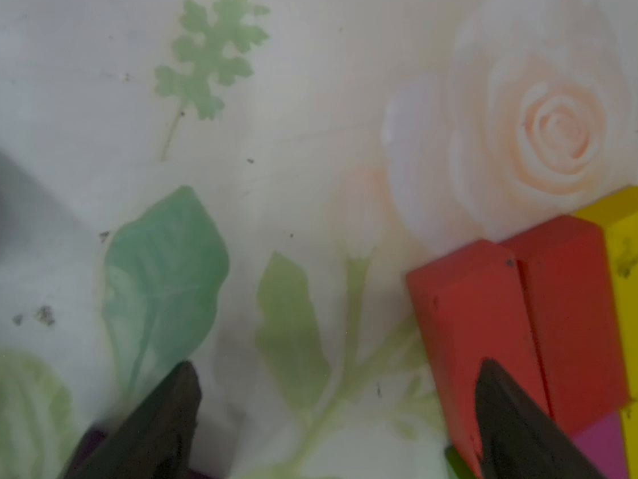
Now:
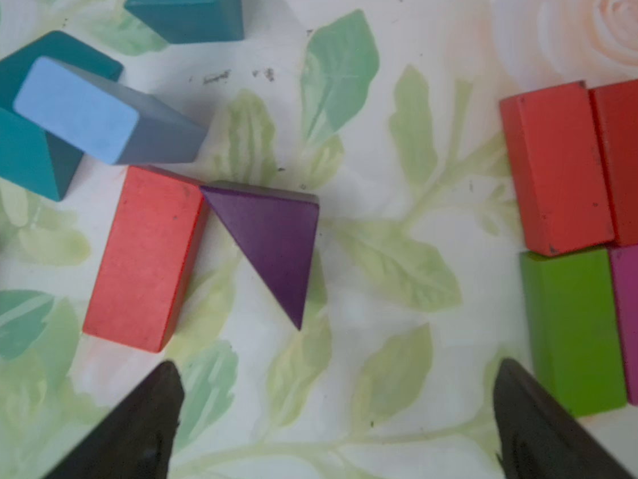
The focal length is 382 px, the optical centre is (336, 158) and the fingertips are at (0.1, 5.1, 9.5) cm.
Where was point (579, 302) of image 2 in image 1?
out of view
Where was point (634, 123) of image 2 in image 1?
[573, 289]
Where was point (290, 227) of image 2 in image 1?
out of view
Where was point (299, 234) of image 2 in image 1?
out of view
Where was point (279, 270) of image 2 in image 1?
out of view
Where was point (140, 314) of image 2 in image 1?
out of view
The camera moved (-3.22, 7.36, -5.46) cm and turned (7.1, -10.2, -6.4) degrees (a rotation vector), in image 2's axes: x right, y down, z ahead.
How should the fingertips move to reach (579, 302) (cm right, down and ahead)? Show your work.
Same point in image 1: out of view, so can't triangulate
Depth by eye ~ 15.0 cm
Right of the camera ~ 9.6 cm
Down from the camera ~ 5.3 cm
From the fingertips = (right, down, depth) - fingertips = (9.6, 5.3, 15.0) - (0.1, 5.1, 9.5) = (9.5, 0.2, 5.5) cm
Between the fingers? no
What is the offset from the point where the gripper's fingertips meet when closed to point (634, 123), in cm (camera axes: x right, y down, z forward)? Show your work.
Same point in image 1: (573, 289)
Lens distortion: small
With the camera's turn undone = (573, 289) rotated by (-7.1, 10.2, 6.4) degrees = (676, 405)
Disparity in y = 405 - 123 = 282 px
Pixels from centre = 405 - 158 = 247 px
Depth = (focal length * move down - pixels from centre * move ahead) / disparity = (382 * 7.36 - 247 * (-5.46)) / 282 = (2811.52 - (-1348.62)) / 282 = 4160.14 / 282 = 14.8 cm
Right of the camera = (x - centre x) * depth / focal length = (634 - 336) * 14.8 / 382 = 11.5 cm
Down from the camera = (y - centre y) * depth / focal length = (123 - 158) * 14.8 / 382 = -1.4 cm
From the fingertips = (right, down, depth) - fingertips = (11.5, -1.4, 14.8) - (0.1, 5.1, 9.5) = (11.4, -6.5, 5.3) cm
Between the fingers? no
